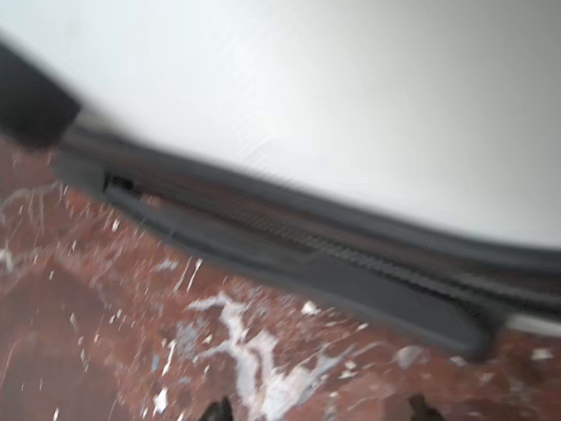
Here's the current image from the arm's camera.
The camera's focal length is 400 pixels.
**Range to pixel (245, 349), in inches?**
8.3 in

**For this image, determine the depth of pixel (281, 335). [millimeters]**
203 mm

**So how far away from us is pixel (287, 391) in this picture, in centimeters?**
19.1 cm

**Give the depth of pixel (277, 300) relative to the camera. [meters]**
0.212 m

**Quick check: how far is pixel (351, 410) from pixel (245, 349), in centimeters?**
6.3 cm

